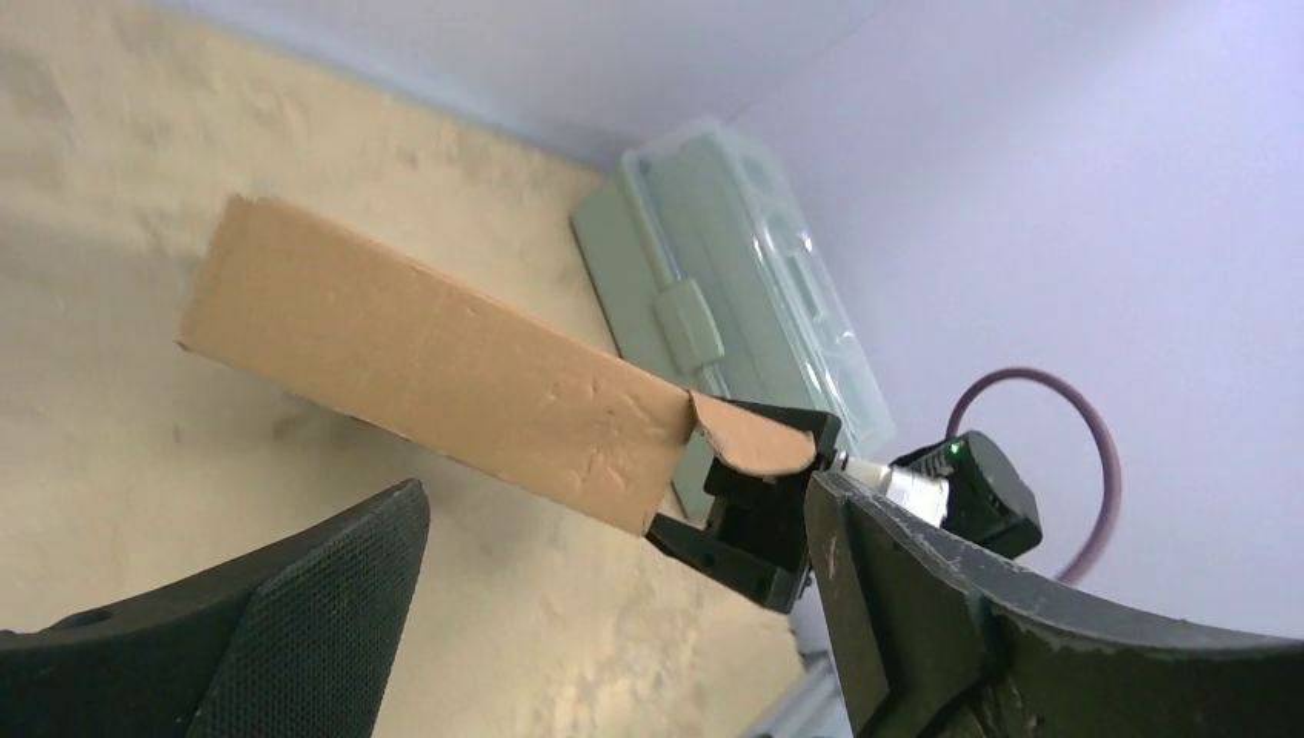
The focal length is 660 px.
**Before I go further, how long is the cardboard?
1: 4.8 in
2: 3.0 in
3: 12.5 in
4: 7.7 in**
4

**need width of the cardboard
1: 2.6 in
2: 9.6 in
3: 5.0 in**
1

